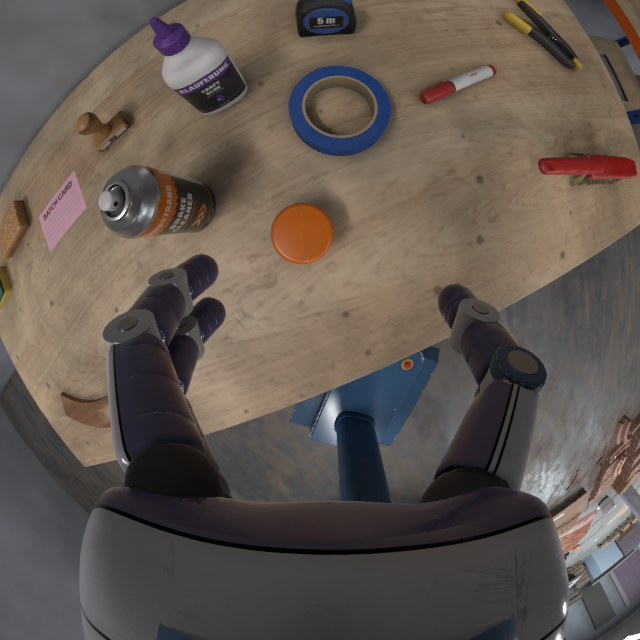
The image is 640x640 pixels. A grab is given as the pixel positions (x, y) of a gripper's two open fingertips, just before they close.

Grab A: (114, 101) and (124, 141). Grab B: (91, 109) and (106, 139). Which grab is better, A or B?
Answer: B

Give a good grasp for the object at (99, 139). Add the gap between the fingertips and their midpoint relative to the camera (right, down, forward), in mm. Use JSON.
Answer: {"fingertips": [[81, 145], [110, 107]], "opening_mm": 64, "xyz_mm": [-290, -250, 219]}

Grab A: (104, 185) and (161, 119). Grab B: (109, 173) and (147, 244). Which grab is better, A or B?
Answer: B

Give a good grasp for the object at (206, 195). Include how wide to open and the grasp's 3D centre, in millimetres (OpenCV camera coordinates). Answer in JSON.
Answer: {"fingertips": [[106, 230], [161, 166]], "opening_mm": 76, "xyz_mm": [-154, -98, 179]}

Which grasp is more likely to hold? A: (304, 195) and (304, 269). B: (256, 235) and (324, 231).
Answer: A

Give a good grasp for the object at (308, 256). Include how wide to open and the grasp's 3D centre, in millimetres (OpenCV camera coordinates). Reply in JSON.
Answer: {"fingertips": [[295, 196], [312, 269]], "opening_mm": 85, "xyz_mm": [-17, -96, 300]}

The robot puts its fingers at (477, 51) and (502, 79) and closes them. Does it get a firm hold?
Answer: No

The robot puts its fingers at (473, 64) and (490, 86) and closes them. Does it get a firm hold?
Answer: No

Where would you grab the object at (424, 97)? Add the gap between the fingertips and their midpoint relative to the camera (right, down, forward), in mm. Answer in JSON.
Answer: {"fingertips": [[450, 73], [467, 95]], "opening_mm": 38, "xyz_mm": [177, -300, 239]}

